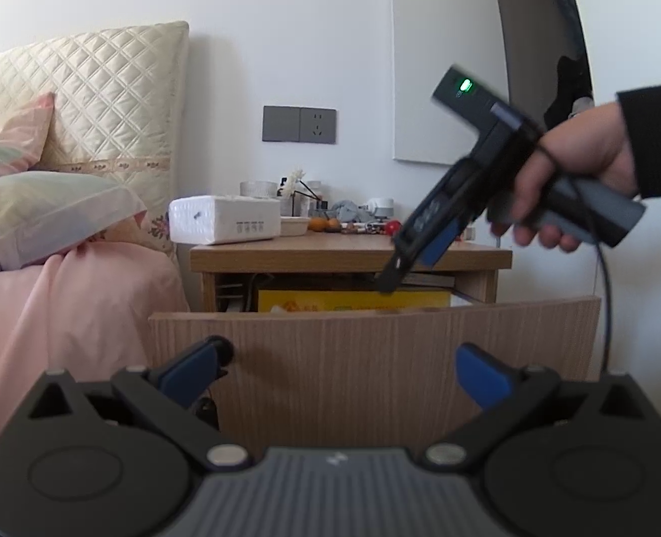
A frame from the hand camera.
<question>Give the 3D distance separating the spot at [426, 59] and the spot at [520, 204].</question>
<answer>Approximately 77 cm</answer>
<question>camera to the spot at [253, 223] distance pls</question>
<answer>Approximately 48 cm</answer>
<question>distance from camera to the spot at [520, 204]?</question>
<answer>Approximately 24 cm</answer>
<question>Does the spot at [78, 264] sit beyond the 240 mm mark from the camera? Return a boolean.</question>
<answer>True</answer>
